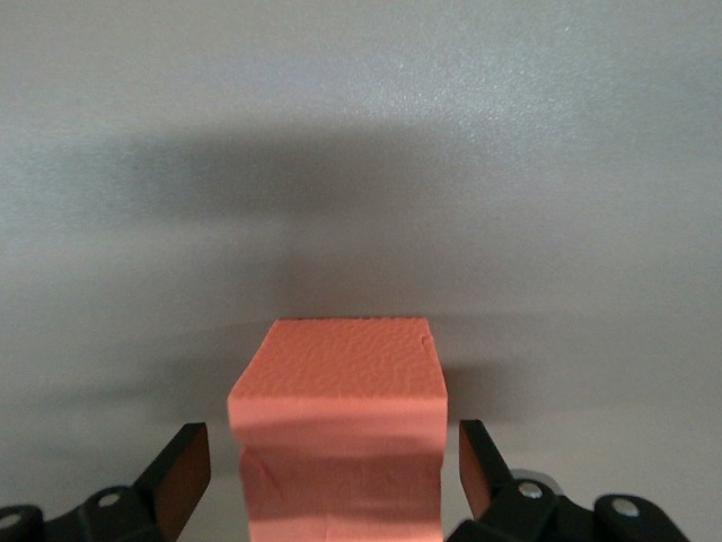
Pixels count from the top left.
> Which of these is closer to the viewer: pixel x=496, y=84 or pixel x=32, y=394?
pixel x=496, y=84
> Which one is more in the foreground, pixel x=551, y=305 or pixel x=261, y=477?
pixel x=261, y=477
> How far does pixel x=238, y=329 lie from the point of view of this shot (inches)? Leave out the unit.
6.9
> If I'm looking through this camera, how far away is pixel x=507, y=142 (inches)? Leave out the unit.
6.0
> Camera-to-pixel x=252, y=309 range (inches)? Leave out the unit.
6.8
> Pixel x=261, y=477 to pixel x=507, y=142, how far (inches)? Leave out the unit.
5.3
